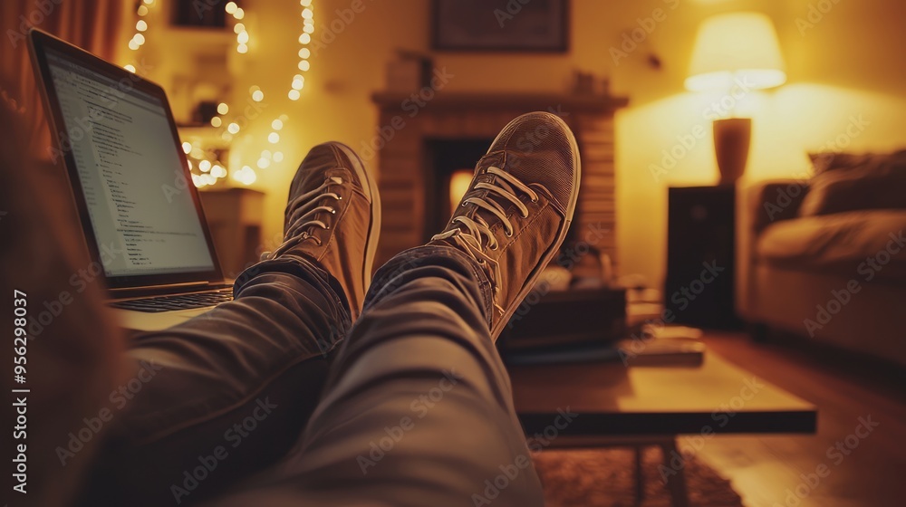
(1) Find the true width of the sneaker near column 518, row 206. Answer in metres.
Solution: 0.118 m
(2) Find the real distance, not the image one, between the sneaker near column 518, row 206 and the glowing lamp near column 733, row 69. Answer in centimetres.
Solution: 176.6 cm
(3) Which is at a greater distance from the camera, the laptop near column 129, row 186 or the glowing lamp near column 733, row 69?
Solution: The glowing lamp
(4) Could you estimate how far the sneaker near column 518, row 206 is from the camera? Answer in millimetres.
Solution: 763 mm
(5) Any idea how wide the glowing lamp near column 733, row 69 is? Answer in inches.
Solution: 12.1 in
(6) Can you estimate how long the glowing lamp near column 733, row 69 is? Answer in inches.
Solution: 21.5 in
